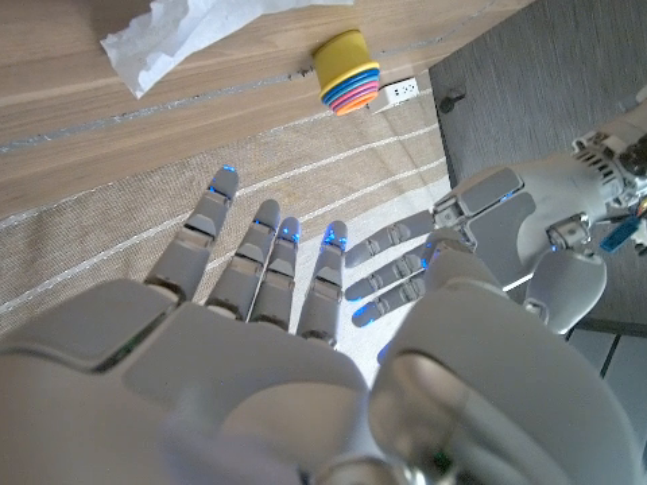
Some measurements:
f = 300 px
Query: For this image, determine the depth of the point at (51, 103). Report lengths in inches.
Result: About 9.3 inches
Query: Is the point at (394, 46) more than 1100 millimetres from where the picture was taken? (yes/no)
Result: No
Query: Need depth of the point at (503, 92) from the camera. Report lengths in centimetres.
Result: About 192.4 centimetres
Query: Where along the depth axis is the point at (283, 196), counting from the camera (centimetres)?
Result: About 74.2 centimetres
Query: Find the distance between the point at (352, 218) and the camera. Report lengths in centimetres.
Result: About 86.9 centimetres
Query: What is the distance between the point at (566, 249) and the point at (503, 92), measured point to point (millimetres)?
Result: About 2058 millimetres
